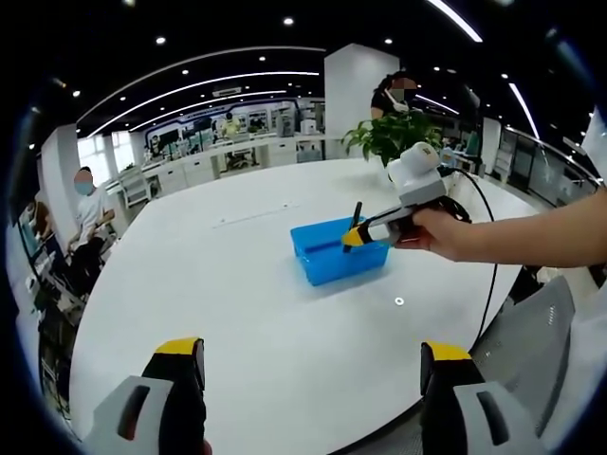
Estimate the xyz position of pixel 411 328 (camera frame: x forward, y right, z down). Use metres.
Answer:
(0.261, 0.146, 0.127)

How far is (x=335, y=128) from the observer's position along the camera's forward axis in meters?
2.94

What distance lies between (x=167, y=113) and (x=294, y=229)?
5.85 m

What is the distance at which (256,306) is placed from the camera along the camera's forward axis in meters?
0.31

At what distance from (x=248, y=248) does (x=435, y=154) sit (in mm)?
400

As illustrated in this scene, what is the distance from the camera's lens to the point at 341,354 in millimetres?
237

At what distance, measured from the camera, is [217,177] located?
2.48 meters

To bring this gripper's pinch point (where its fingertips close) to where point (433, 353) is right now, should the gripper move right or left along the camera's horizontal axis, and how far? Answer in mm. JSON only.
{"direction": "right", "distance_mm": 57}

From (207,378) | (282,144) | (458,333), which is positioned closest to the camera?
(207,378)

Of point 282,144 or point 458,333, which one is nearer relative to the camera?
point 458,333

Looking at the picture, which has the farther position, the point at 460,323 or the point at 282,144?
the point at 282,144

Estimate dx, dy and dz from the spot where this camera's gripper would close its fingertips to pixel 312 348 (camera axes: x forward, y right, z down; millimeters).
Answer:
(131, -7, 82)

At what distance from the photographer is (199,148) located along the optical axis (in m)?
3.79

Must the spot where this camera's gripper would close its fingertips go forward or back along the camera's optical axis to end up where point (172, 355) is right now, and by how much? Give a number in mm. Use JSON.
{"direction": "back", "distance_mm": 48}

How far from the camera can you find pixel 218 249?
0.44 m

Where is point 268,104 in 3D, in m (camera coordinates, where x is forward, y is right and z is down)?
(4.105, -1.178, -3.573)

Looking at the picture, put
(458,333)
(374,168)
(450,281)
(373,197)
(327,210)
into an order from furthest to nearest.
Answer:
(374,168) → (373,197) → (327,210) → (450,281) → (458,333)

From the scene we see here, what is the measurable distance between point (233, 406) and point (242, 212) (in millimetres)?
529

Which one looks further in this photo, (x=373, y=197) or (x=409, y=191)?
(x=373, y=197)

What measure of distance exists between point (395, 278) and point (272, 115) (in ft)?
17.48

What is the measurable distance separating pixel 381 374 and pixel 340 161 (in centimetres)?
114.9

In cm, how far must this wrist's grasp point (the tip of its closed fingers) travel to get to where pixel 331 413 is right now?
14.9

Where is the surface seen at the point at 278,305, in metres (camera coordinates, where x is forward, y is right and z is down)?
(0.310, -0.059, 0.099)

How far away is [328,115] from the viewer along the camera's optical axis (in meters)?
2.94

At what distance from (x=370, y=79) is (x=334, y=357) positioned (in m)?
3.17

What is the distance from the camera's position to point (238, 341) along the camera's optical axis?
252 mm

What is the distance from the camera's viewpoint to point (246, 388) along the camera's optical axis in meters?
0.20
